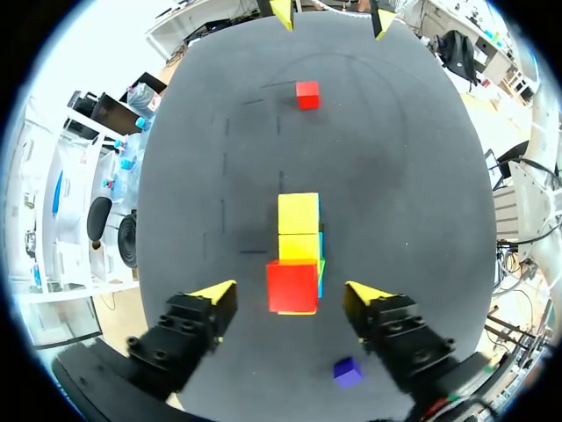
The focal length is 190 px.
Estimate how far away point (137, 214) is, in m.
0.28
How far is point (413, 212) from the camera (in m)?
0.20
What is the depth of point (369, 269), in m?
0.21
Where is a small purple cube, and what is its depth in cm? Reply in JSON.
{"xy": [344, 367], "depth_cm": 17.8}
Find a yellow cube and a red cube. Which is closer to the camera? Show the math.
Yellow cube: at (297, 208), depth ≈ 13.8 cm
Red cube: at (307, 90), depth ≈ 21.3 cm
Compare the depths: 13.8 < 21.3
Closer to the camera: yellow cube
